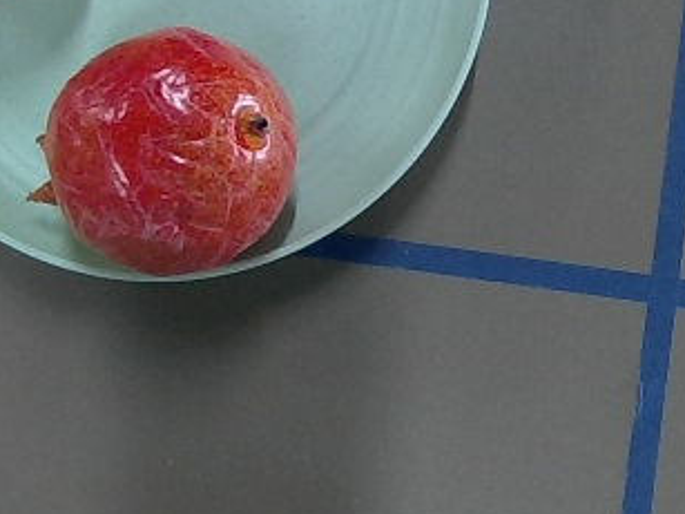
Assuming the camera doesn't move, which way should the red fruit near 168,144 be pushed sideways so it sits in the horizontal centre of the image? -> Right
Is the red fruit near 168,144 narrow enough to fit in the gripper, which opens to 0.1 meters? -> Yes
